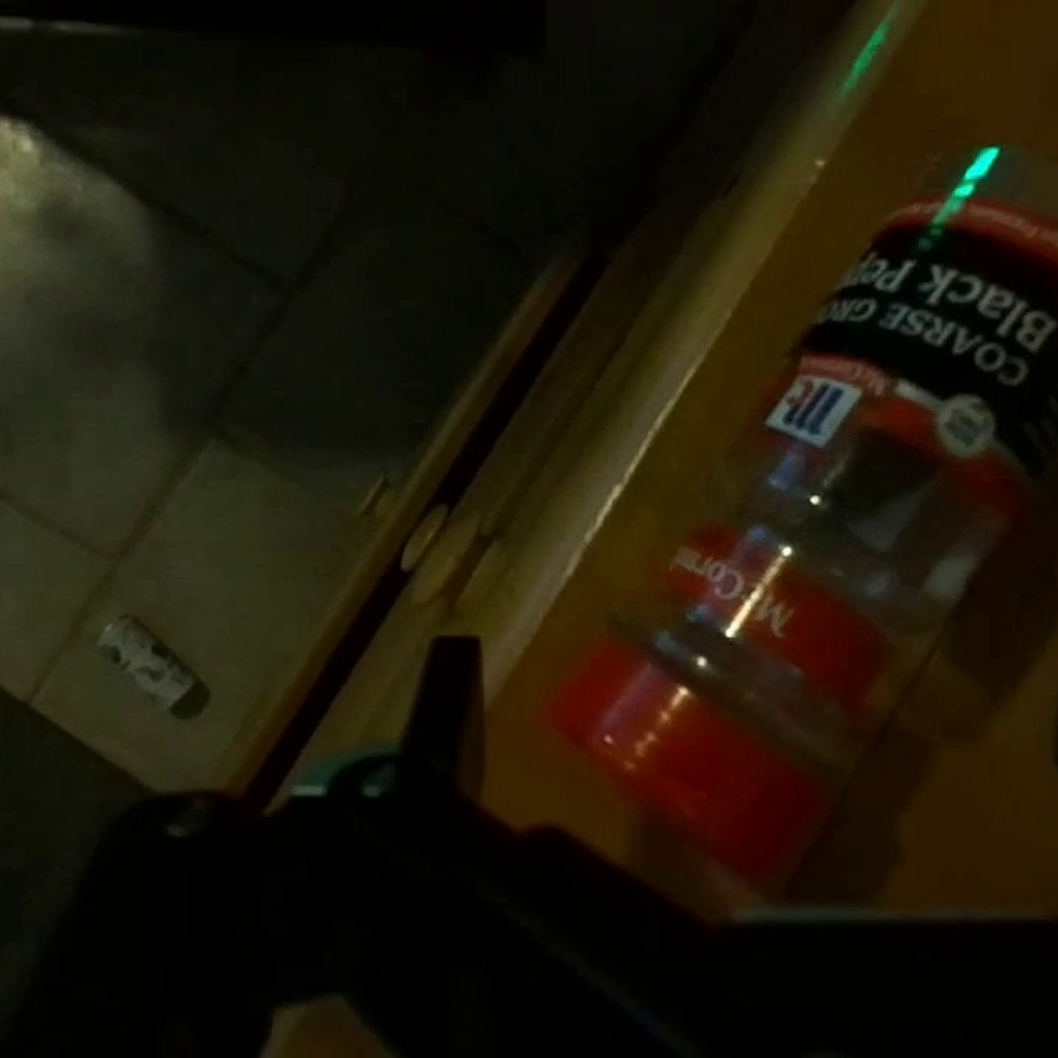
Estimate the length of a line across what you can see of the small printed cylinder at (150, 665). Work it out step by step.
Real size: about 11.8 cm
Endpoints: (106, 625), (200, 711)
Apparent size = sqrt((200 - 106)^2 + (711 - 625)^2) = 127 px
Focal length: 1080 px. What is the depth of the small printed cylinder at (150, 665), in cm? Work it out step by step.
Distance = focal length * real size / apparent size = 1080 * 11.8 / 127 = 100.3 cm
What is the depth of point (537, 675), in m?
0.224
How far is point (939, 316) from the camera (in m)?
0.183
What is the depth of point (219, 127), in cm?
99.8
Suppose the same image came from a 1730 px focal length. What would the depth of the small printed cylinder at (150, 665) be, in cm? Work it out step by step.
Distance = focal length * real size / apparent size = 1730 * 11.8 / 127 = 160.7 cm
